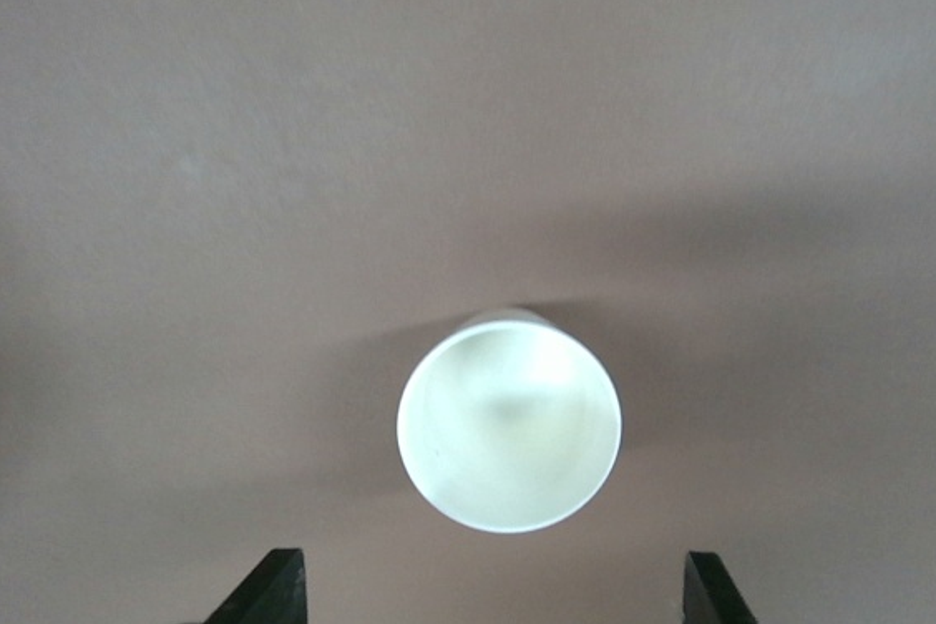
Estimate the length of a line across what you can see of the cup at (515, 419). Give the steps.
Real size ≈ 7.5 cm
Opposite edges: (431, 504), (586, 349)
Size in the image = √((586 - 431)² + (504 - 349)²) = 219 px
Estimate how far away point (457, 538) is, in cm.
32.0
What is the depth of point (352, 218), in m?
0.281
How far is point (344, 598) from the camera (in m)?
0.323
